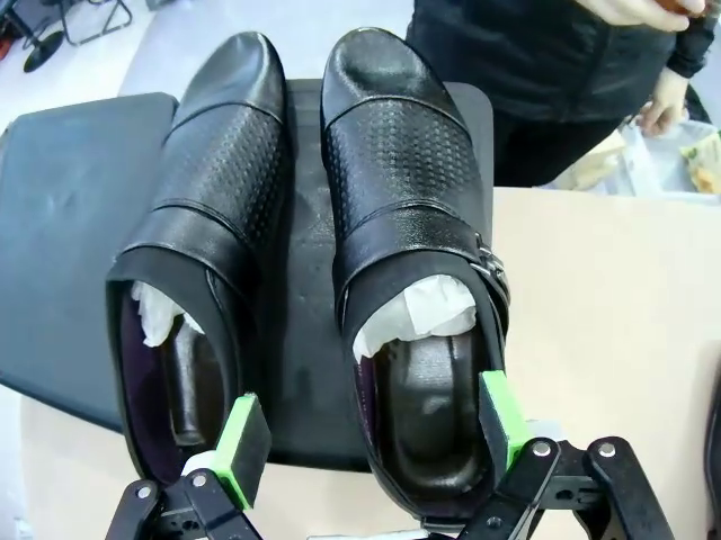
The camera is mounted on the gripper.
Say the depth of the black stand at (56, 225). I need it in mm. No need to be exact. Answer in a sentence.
The black stand at (56, 225) has a depth from the camera of 260 millimetres.

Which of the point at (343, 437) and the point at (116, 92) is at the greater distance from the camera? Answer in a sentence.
Ranking the point at (343, 437) and the point at (116, 92) by depth, the farther comes out as the point at (116, 92).

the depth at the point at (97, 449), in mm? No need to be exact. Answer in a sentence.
Judging by eye, the point at (97, 449) is 307 millimetres from the camera.

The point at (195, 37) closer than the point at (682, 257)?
no

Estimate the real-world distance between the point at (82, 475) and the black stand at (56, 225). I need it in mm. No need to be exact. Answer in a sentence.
Taking depth into account, the point at (82, 475) and the black stand at (56, 225) are 241 millimetres apart.

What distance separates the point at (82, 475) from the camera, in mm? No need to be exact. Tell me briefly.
The point at (82, 475) is at a depth of 300 millimetres.

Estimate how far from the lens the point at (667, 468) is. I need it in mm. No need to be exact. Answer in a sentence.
In camera coordinates, the point at (667, 468) has a depth of 274 millimetres.

